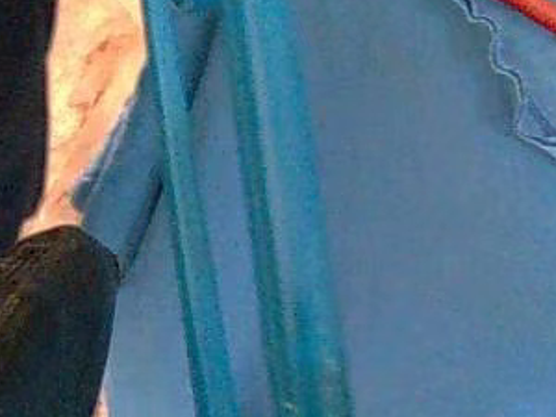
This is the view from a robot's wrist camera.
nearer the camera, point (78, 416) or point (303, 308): point (303, 308)
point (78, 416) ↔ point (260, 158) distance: 4 cm
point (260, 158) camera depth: 7 cm
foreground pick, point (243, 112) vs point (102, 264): point (243, 112)
